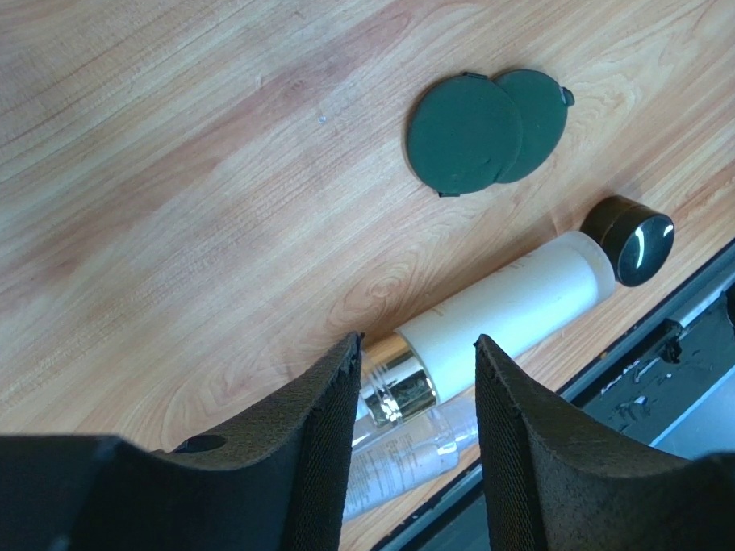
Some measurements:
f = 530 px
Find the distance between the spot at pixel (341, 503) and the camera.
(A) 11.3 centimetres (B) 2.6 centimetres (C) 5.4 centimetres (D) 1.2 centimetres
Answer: A
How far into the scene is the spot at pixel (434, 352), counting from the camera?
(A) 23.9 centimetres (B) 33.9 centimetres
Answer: A
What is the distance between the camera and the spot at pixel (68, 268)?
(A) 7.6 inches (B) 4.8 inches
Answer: A
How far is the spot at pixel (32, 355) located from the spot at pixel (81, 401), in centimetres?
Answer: 2.7 centimetres
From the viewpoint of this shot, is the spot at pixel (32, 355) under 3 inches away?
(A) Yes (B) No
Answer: B
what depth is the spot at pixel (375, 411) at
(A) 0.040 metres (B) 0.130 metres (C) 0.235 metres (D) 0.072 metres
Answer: C
